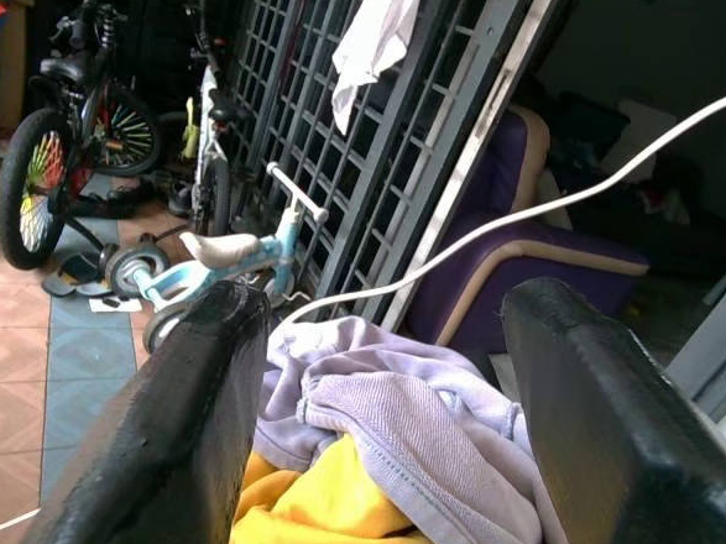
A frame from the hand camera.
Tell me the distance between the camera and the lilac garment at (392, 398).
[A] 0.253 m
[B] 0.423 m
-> A
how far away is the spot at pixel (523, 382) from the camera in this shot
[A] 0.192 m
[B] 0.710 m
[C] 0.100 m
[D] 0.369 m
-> C
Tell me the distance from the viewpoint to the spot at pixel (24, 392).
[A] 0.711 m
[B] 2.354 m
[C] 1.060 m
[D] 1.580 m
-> C
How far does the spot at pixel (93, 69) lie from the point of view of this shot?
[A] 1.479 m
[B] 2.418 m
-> A
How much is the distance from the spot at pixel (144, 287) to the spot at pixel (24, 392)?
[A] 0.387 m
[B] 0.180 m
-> A
